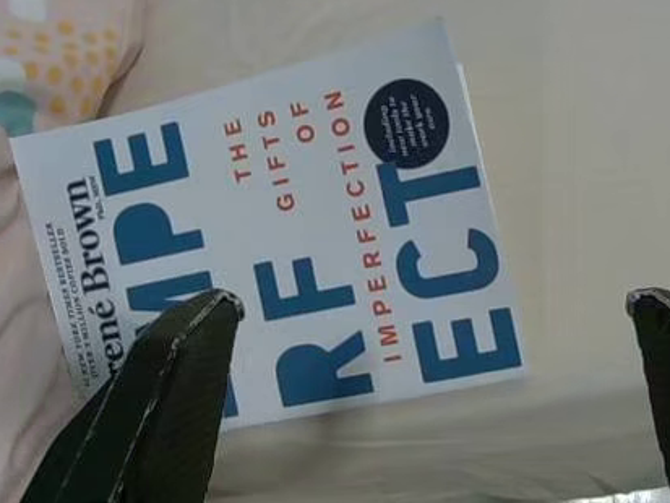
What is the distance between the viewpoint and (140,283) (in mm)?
297

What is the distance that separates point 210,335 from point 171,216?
0.665 ft

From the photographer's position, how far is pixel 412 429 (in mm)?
283

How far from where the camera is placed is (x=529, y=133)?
0.30m

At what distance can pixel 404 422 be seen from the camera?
282mm

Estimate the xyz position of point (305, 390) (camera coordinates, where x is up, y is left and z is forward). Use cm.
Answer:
(-5.9, 1.2, 28.4)

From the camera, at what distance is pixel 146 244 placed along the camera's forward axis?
0.967ft

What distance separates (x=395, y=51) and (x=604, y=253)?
123mm

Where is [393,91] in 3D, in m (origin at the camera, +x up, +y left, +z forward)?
(0.062, -0.023, 0.255)

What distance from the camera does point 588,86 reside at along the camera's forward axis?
295 mm

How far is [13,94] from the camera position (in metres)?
0.29

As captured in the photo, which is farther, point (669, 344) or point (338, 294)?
point (338, 294)

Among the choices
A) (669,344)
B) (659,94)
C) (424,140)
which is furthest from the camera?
(659,94)

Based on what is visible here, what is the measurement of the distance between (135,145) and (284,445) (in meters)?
0.15

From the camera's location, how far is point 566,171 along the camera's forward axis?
0.944 feet

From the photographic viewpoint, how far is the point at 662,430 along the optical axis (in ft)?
0.32

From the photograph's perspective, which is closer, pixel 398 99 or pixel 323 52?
pixel 398 99

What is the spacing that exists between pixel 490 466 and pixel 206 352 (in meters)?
0.23

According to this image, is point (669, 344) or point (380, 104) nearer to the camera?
point (669, 344)

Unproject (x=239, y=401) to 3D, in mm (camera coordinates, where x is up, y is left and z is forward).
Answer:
(-65, 41, 291)

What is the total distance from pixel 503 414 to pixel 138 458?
228 millimetres

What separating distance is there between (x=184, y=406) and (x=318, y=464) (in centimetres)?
22.9

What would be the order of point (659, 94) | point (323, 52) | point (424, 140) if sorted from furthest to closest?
point (323, 52)
point (659, 94)
point (424, 140)
